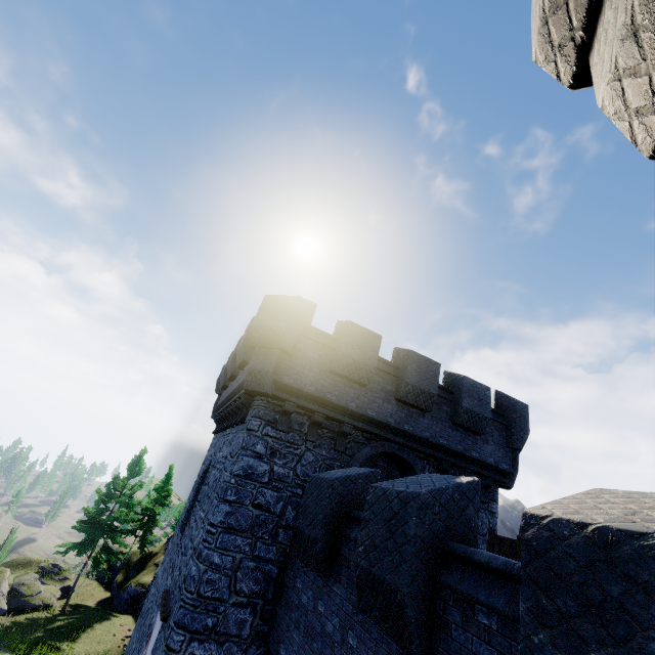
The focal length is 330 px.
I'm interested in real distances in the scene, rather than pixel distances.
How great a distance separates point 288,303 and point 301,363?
6.39 feet

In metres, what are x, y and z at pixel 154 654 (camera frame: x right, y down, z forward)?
(-4.27, 8.06, 8.07)

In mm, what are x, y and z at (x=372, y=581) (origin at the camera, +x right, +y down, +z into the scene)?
(661, 3774, 4859)

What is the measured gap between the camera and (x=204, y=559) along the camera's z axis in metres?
8.13

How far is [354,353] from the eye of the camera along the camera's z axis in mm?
10555

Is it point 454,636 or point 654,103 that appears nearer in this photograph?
point 654,103

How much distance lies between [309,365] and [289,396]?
1.16m

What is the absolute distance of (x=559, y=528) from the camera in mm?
2941

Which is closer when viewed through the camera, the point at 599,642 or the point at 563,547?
the point at 599,642

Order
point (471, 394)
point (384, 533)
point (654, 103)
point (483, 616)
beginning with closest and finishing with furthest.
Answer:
point (654, 103) → point (483, 616) → point (384, 533) → point (471, 394)

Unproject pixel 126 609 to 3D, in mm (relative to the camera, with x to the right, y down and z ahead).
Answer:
(-17549, 24604, 28578)

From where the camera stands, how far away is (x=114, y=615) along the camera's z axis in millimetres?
26859

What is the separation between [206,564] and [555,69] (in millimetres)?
10867

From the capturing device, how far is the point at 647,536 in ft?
7.93

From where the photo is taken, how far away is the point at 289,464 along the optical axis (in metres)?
9.59

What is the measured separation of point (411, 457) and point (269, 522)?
5100mm

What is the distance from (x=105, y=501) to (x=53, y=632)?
8.95 meters

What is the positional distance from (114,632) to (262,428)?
27.1m

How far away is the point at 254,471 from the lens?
9.15 meters

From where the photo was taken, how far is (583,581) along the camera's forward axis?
2.63m

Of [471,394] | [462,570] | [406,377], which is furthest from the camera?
[471,394]

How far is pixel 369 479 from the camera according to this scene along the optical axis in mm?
7656

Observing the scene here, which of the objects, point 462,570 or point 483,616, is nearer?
point 483,616
